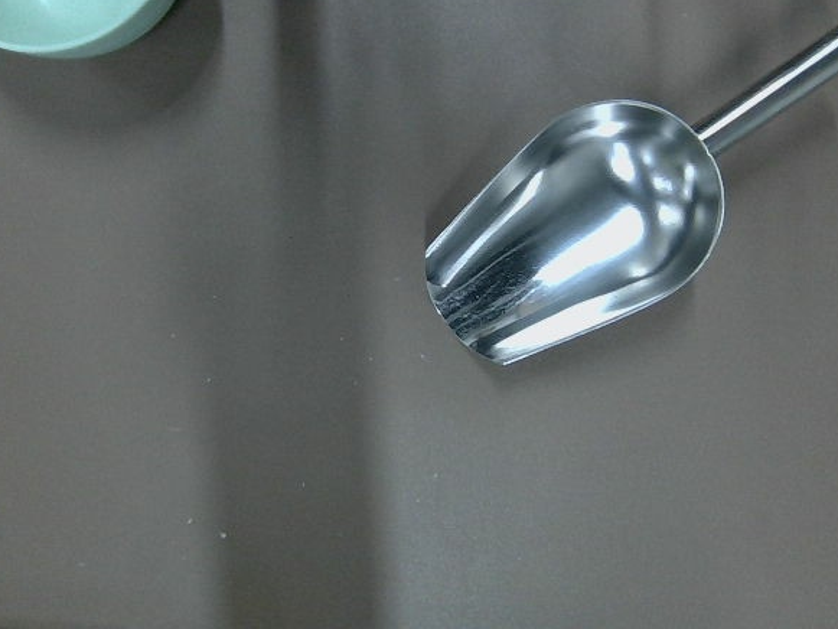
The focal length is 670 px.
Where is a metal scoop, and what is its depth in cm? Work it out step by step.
Location: (580, 232)
Edges: (630, 101), (708, 257)
Span in the image = √((708 - 630)² + (257 - 101)²) = 174 px
Physical span ≈ 8.0 cm
Distance from the camera = focal length · physical span / span in the image = 670 · 8.0 / 174 = 30.8 cm
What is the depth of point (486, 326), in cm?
33.2
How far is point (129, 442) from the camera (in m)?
0.353
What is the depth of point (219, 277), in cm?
35.1
